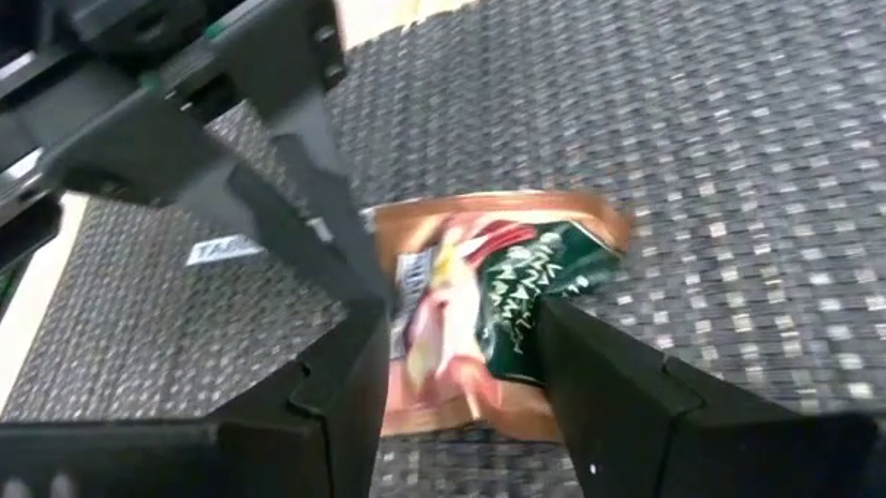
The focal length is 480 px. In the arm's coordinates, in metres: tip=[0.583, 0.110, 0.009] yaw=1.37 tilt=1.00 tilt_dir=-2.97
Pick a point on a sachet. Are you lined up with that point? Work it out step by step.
Sachet: at (491, 300)
Where the gripper would land if lowered vertically: (479, 320)
Gap right in the picture ≈ 0.003 m
Gap up in the picture ≈ 0.005 m
Picture right, in the arm's axes = (cos(yaw), sin(yaw)) = (cos(1.37), sin(1.37)) = (0.199, 0.980)
Picture up, in the arm's axes = (-sin(yaw), cos(yaw)) = (-0.980, 0.199)
Move = gap right × picture right + gap up × picture up = 0.003 × (0.199, 0.980) + 0.005 × (-0.980, 0.199) = (-0.004, 0.004) m
Goal = tip + move = (0.583, 0.110) + (-0.004, 0.004) = (0.579, 0.114) m
Length of the move = √((-0.004)² + 0.004²) = 0.006 m
Lined up (within 0.02 m)? 0.006 < 0.02, so yes
